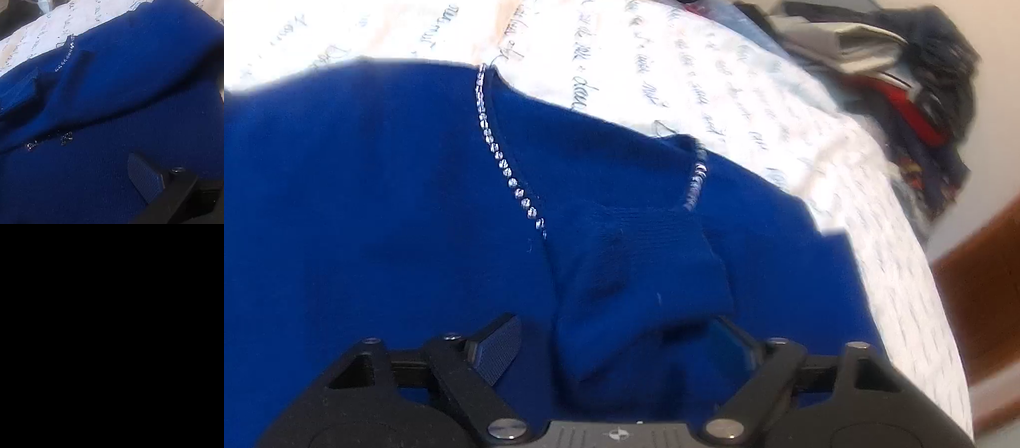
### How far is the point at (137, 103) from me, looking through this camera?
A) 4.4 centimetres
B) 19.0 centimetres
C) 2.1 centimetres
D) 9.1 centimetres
B)

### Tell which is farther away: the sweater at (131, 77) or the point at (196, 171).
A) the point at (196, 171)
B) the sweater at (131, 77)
B)

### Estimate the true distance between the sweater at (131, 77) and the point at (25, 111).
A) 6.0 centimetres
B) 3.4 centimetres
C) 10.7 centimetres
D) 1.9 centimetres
C)

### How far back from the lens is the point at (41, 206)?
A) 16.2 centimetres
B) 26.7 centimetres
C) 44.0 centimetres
A)

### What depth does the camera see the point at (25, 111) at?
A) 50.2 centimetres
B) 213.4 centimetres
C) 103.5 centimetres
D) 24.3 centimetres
D)

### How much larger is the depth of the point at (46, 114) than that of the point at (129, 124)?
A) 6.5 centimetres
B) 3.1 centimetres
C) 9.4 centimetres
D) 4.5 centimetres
D)

